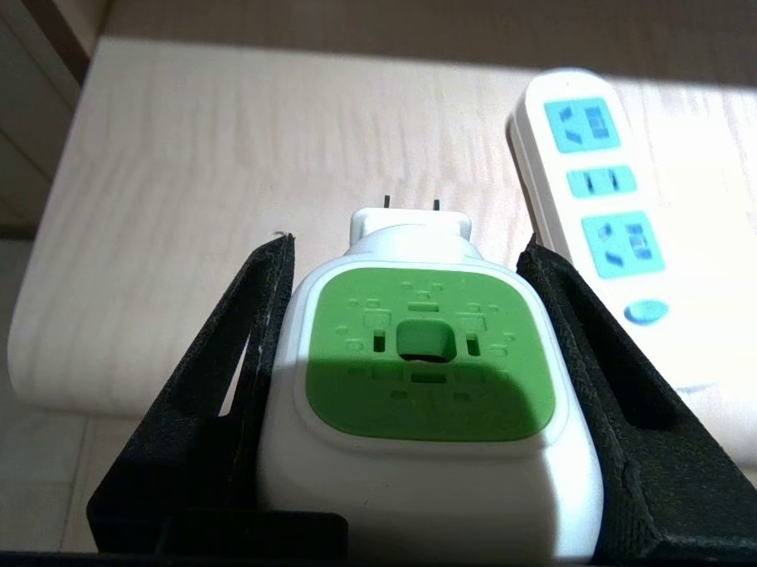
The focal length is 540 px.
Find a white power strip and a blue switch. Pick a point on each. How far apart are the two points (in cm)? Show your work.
White power strip: pixel (582, 167), depth ~ 26.8 cm
Blue switch: pixel (645, 311), depth ~ 24.0 cm
Offset in the image plane ~ 7.2 cm
Depth offset = 26.8 - 24.0 = 2.8 cm
Distance = sqrt(offset in the image plane**2 + depth offset**2) = sqrt(7.2**2 + 2.8**2) = 7.7 cm
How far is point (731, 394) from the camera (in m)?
0.26
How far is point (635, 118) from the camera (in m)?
0.32
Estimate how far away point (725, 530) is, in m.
0.07
